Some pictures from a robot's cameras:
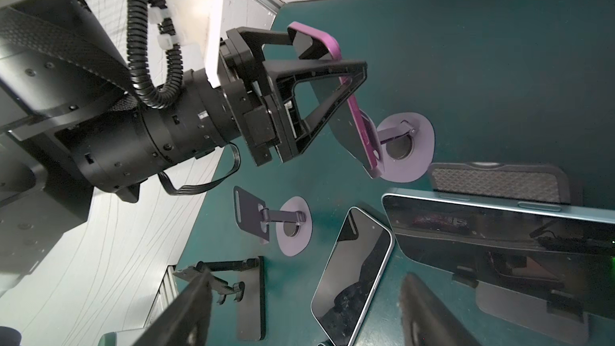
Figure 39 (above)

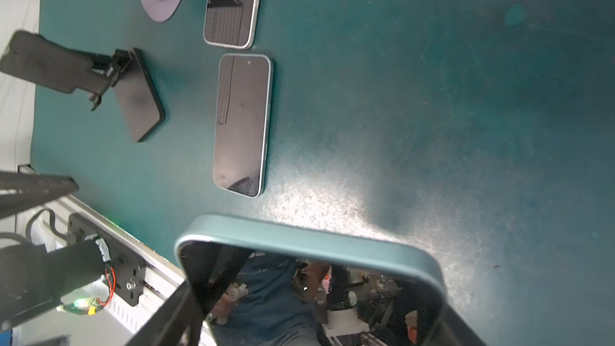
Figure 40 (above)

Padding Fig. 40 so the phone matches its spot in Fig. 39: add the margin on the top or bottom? Top
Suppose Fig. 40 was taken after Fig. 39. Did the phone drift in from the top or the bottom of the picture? The bottom
